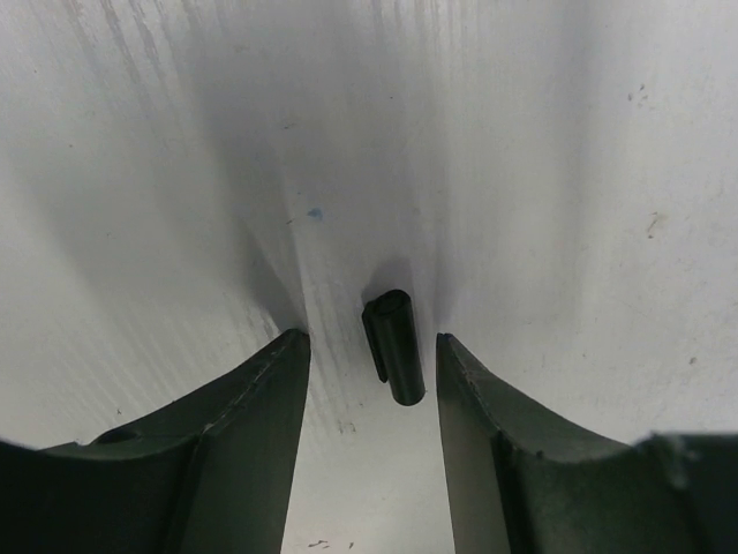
farther target (the black cap at (396, 347), the surface at (21, 147)) = the black cap at (396, 347)
distance camera to the surface at (241, 210) = 12.5 cm
depth to the surface at (4, 34) = 9.8 cm
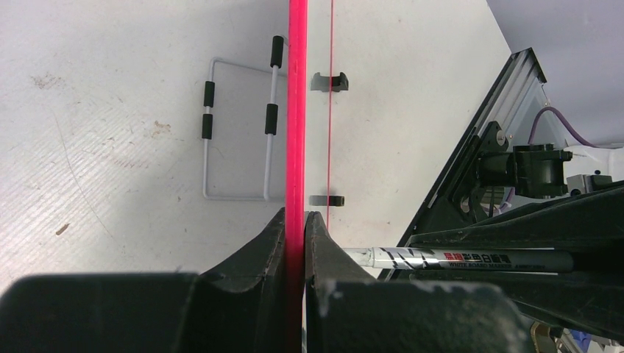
farther target (the surface at (126, 252), the surface at (274, 20)) = the surface at (274, 20)
distance camera to the surface at (259, 337) = 6.0 cm
depth to the surface at (39, 29) = 27.1 cm
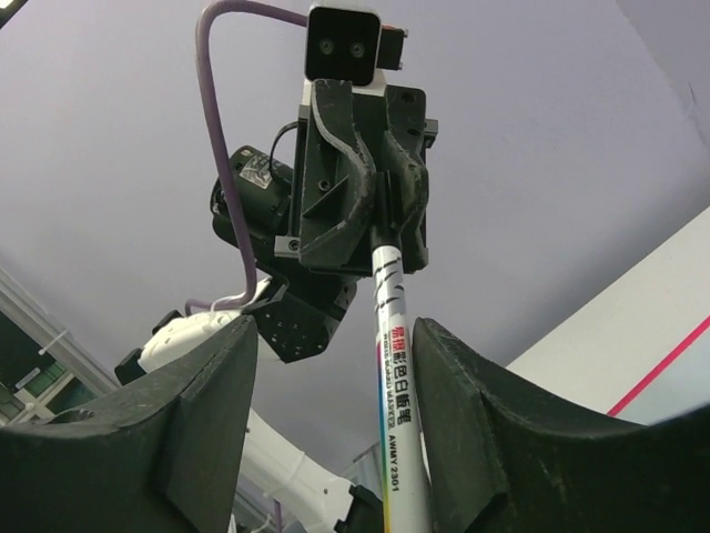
farther target (the surface at (270, 59), the white marker at (396, 366)) = the surface at (270, 59)
distance camera to the surface at (442, 381) = 10.2 cm
depth to the surface at (350, 378) = 86.9 cm
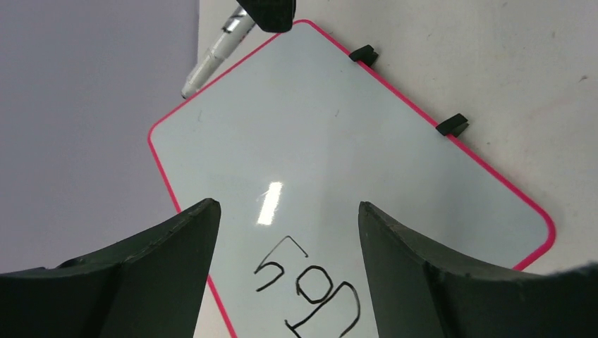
farther target (the table at (493, 56), the surface at (256, 45)) = the surface at (256, 45)
distance camera to the whiteboard at (338, 141) = 35.4 cm
depth to the surface at (132, 274) = 7.5 cm
